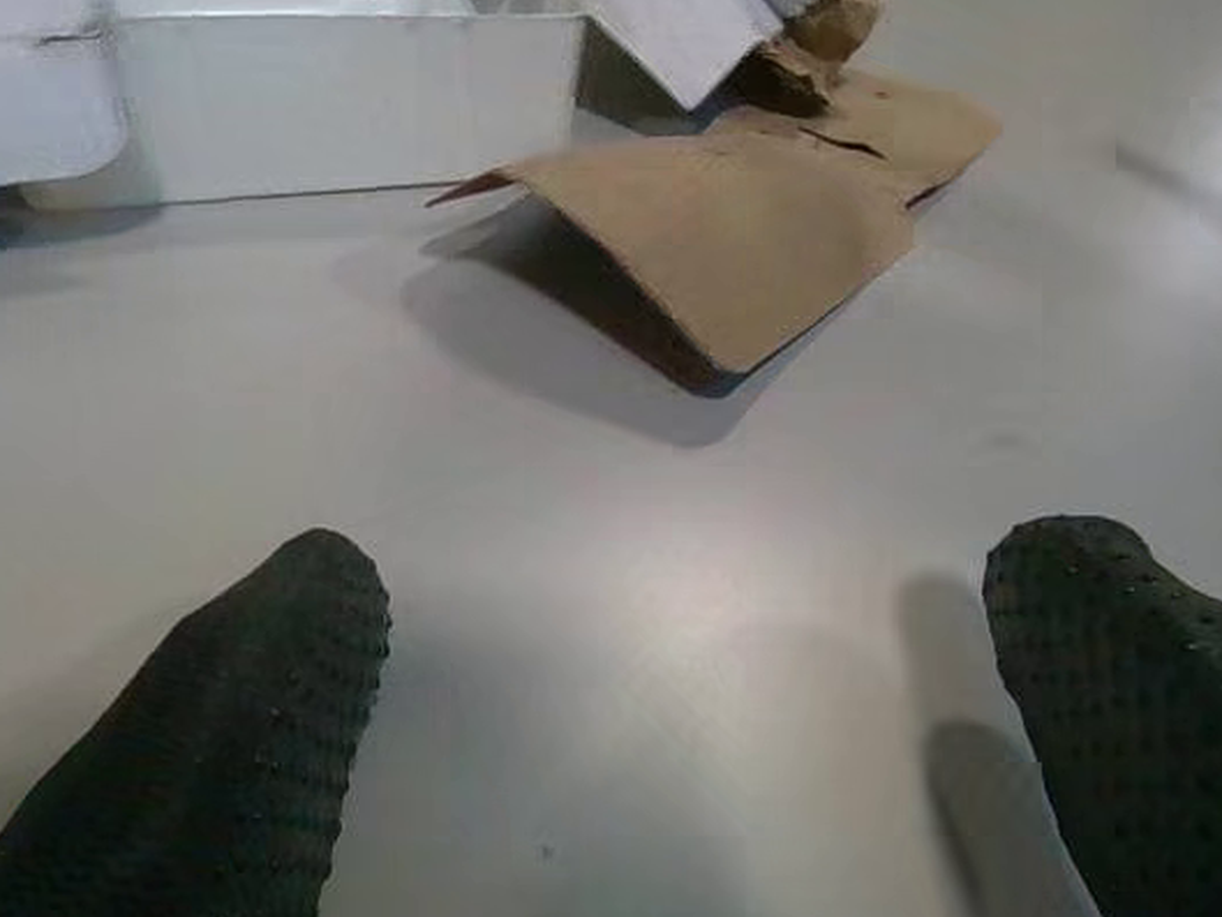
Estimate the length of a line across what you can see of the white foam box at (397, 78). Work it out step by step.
Real size ~ 7.8 cm
Opposite edges: (121, 78), (576, 78)
Size in pixels = 576 - 121 = 455 px
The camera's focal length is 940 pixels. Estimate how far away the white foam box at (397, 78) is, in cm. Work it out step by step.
Distance from the camera = focal length * real size / size in pixels = 940 * 7.8 / 455 = 16.1 cm
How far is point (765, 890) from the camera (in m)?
0.087
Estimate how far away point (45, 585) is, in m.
0.106
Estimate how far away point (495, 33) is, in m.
0.166
